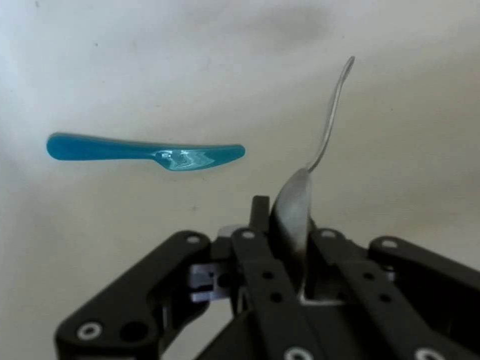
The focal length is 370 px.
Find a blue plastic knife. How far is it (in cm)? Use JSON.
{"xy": [142, 149], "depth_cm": 32.8}
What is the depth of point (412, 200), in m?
0.356
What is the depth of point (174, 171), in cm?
33.9
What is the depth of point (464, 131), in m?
0.333
